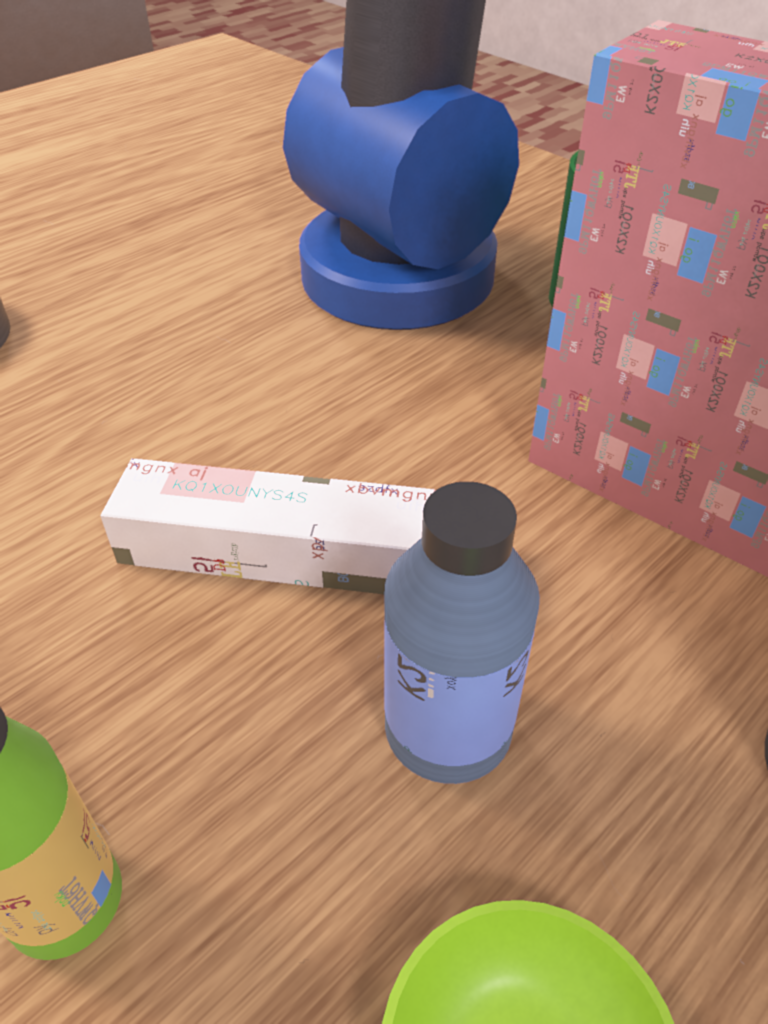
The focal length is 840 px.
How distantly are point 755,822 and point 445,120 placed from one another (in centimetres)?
39.7

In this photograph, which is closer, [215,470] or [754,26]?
[215,470]

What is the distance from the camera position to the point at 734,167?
31.5cm

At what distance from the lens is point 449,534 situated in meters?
0.260

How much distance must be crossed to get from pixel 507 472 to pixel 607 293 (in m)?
0.122

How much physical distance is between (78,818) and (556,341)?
29.7cm

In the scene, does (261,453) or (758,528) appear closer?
(758,528)

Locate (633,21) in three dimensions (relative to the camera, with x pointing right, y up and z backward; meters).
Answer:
(0.957, 1.881, -3.208)

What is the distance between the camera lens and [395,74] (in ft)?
1.587

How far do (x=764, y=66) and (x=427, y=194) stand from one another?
0.750ft

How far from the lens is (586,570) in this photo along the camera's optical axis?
1.372ft

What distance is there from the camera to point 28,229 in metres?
0.672

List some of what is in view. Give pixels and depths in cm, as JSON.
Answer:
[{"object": "bottle", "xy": [458, 636], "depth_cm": 27.3}]

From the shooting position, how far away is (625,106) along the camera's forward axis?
1.075ft

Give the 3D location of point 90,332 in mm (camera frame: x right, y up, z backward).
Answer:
(-199, 122, -568)

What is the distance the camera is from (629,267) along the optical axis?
0.366 m

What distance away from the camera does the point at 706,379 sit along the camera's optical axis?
0.373 meters

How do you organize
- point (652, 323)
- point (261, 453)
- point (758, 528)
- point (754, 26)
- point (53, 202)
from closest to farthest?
point (652, 323) < point (758, 528) < point (261, 453) < point (53, 202) < point (754, 26)
